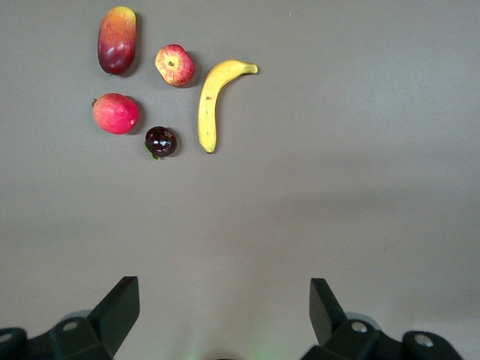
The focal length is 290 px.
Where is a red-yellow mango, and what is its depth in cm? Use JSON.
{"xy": [117, 31], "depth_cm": 51.6}
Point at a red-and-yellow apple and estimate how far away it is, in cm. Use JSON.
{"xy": [175, 65], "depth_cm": 51.6}
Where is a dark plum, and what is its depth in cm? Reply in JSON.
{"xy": [160, 140], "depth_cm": 55.5}
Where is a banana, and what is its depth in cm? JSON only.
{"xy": [227, 70], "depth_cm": 54.6}
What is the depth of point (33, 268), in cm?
66.2
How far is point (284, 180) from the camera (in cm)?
61.9
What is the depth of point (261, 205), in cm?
63.0
